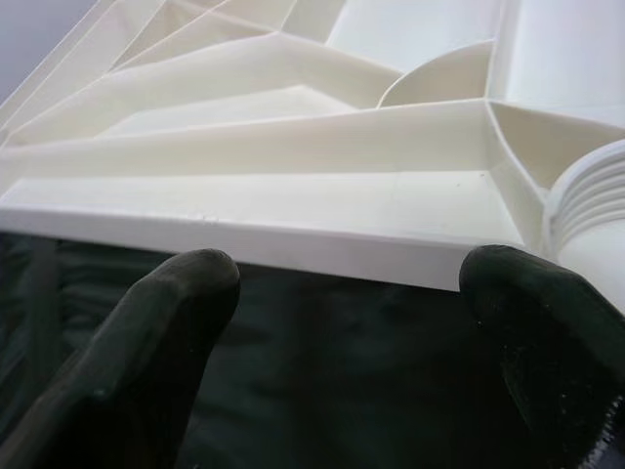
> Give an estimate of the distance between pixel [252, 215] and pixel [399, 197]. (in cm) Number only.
5.3
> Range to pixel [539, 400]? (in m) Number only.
0.072
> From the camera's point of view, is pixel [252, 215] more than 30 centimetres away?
Nope.
